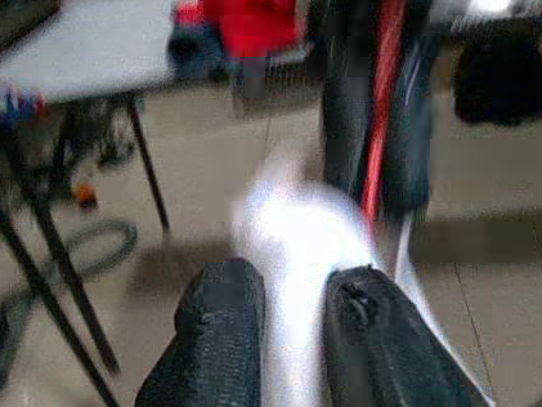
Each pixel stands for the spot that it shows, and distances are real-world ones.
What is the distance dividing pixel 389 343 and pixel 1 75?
1026 millimetres

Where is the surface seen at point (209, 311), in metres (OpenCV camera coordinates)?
(-0.009, 0.015, 0.072)

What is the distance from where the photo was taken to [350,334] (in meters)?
0.075

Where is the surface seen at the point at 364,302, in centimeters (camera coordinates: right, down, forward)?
(1.4, 1.5, 7.8)

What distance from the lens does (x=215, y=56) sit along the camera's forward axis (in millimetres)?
792

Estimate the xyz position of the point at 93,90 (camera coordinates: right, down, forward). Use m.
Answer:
(-0.277, -0.173, 0.815)

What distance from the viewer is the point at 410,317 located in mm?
74

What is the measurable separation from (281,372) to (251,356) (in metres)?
0.021

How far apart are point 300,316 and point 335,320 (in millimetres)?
15

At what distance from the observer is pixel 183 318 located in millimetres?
73

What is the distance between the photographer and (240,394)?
0.195 ft

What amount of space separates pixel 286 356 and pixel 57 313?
2.727ft

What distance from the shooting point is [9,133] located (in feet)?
2.960

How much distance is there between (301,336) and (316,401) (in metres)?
0.011

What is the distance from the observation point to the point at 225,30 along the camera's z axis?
793 mm

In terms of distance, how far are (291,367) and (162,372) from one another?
1.07 inches

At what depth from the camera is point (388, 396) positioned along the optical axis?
62 mm

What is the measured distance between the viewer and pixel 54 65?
924mm
